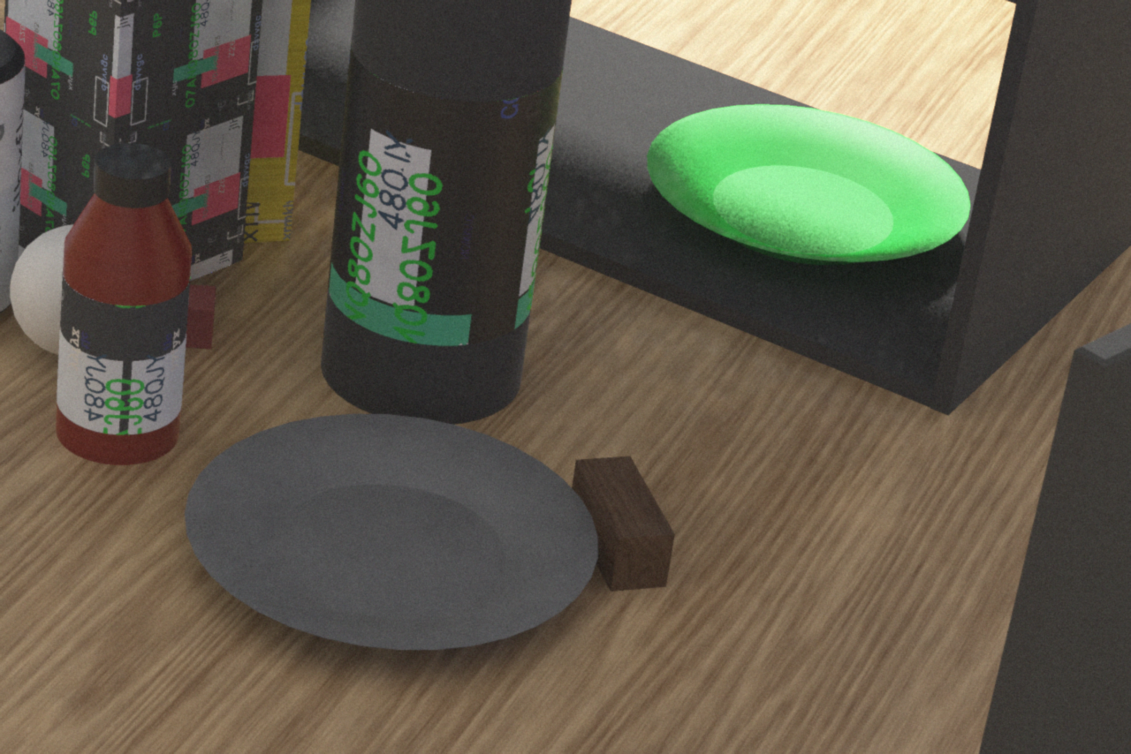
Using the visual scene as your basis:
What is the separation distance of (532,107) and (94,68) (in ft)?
0.639

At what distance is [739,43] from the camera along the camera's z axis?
1735 mm

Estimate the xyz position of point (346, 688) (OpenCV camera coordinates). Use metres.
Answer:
(-0.082, 0.117, 1.210)

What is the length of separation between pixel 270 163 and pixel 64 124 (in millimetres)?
112

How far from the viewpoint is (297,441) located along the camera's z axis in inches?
52.18

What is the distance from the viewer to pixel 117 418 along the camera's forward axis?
1.306 metres

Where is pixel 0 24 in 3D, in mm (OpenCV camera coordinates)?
(-289, -180, 1648)

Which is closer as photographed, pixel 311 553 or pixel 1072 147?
pixel 311 553

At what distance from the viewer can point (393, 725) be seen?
1194mm

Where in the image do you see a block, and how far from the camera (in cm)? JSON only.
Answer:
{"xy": [625, 524], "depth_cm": 128.0}

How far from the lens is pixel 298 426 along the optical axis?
1331mm

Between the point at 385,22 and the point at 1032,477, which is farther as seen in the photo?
the point at 1032,477

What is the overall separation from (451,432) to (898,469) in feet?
0.646

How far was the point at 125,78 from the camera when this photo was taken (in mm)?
1360

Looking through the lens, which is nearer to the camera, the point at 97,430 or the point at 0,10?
the point at 97,430

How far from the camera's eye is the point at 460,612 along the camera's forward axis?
1250 millimetres

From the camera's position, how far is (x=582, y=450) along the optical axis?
1.370m

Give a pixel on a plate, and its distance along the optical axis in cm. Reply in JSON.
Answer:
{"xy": [808, 184], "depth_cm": 157.7}

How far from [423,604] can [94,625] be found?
12.8 centimetres
